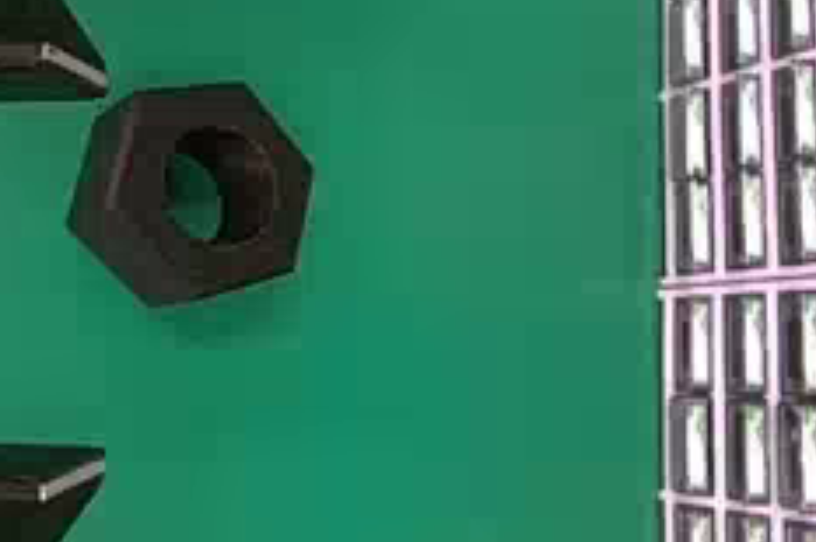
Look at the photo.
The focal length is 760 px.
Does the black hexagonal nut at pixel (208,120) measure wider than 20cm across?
no

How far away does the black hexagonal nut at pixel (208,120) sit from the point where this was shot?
~30.8cm

